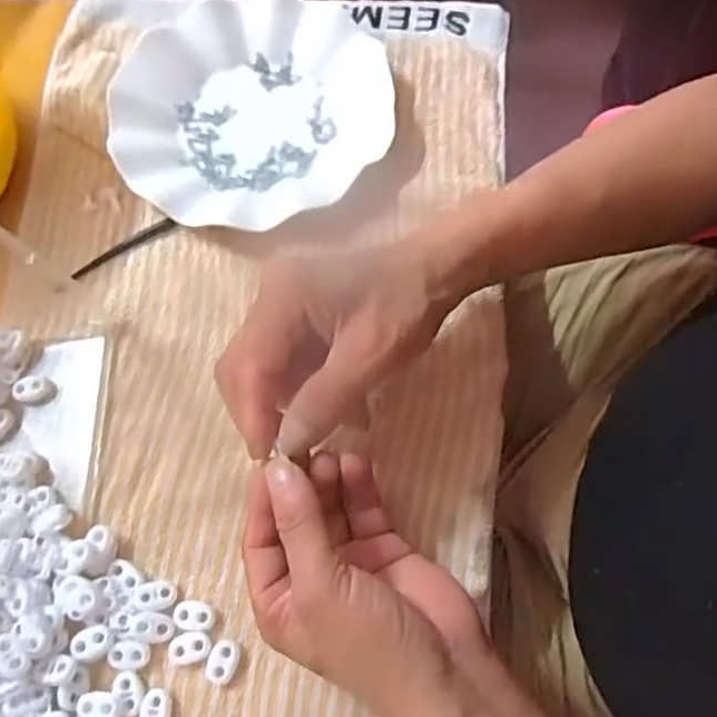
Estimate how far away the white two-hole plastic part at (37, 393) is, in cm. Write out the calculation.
Edges: (11, 391), (58, 391)
True span ≈ 2.8 cm
Span in the image = 58 - 11 = 47 px
Focal length ≈ 660 px
Distance = focal length × true span / span in the image = 660 × 2.8 / 47 = 39.3 cm
